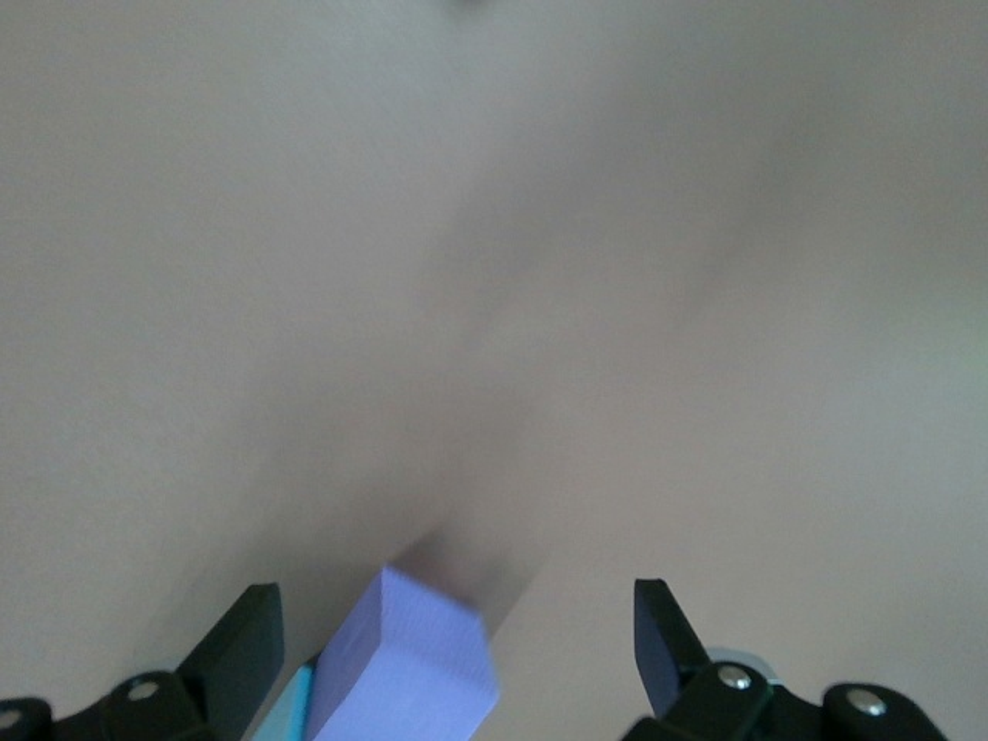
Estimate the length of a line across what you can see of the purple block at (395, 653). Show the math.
Physical size ≈ 8.0 cm
Endpoints: (323, 653), (488, 653)
Size in pixels = 488 - 323 = 165 px
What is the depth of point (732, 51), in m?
0.267
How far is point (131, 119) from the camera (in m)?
0.232
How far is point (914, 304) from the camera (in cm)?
31.4
